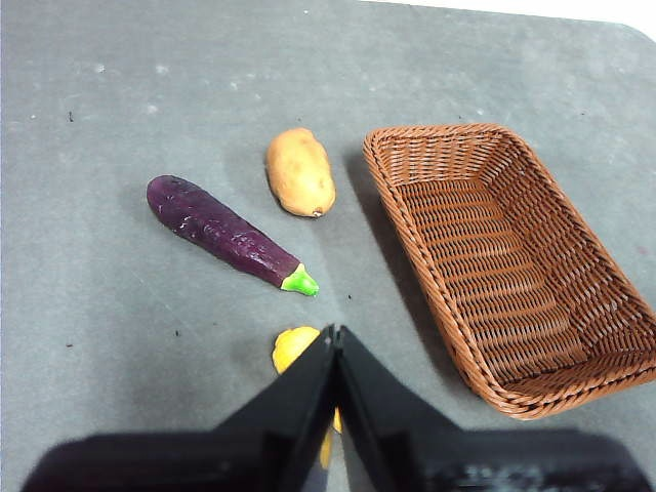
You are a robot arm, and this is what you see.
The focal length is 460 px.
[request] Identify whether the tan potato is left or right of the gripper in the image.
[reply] left
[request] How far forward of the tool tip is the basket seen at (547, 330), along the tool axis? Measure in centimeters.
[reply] 26.1
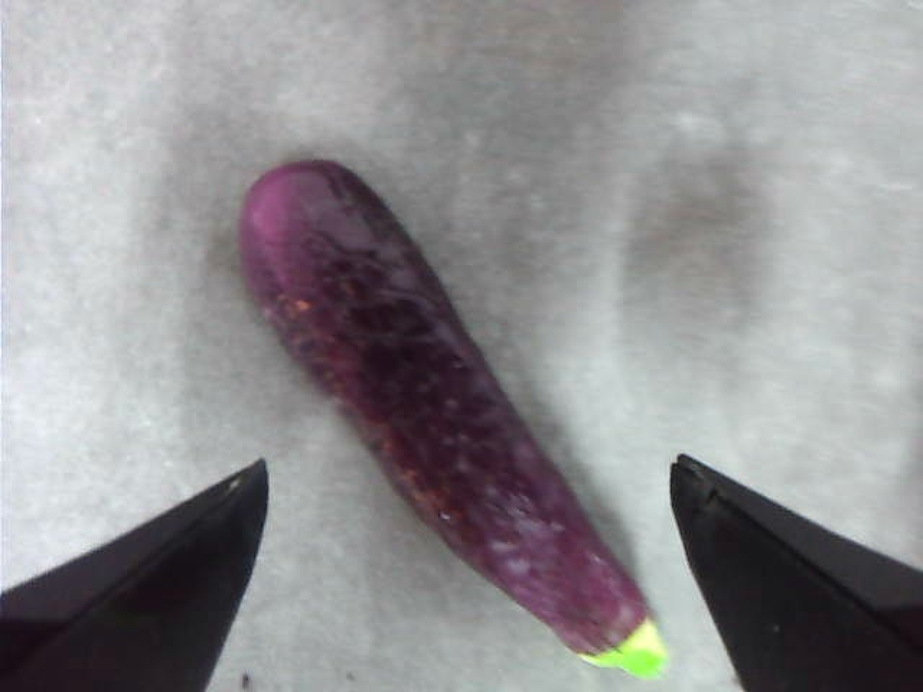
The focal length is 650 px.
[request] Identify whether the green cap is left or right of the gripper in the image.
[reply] right
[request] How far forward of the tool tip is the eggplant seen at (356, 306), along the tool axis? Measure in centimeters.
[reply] 3.6
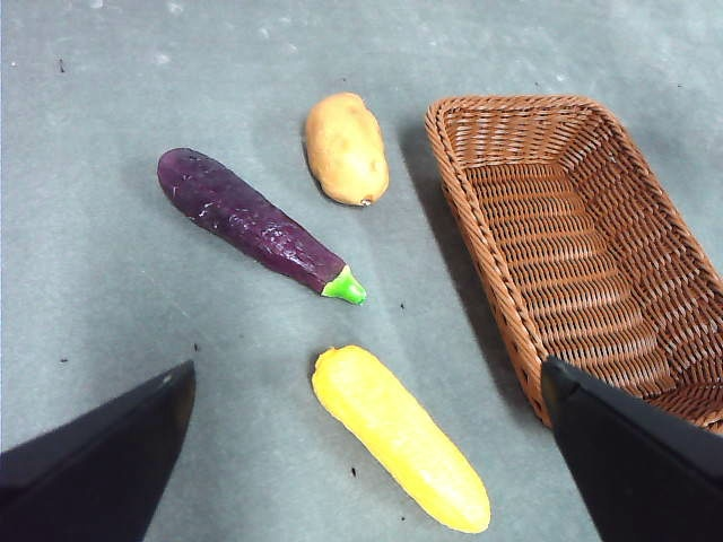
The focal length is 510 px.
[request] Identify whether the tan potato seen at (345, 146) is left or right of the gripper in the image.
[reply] left
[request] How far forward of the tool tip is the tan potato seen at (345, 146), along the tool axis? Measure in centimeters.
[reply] 27.6
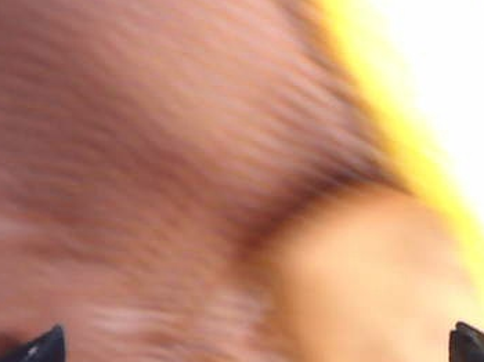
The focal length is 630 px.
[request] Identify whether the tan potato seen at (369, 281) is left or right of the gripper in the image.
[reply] right
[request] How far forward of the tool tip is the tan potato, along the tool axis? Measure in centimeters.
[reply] 7.2
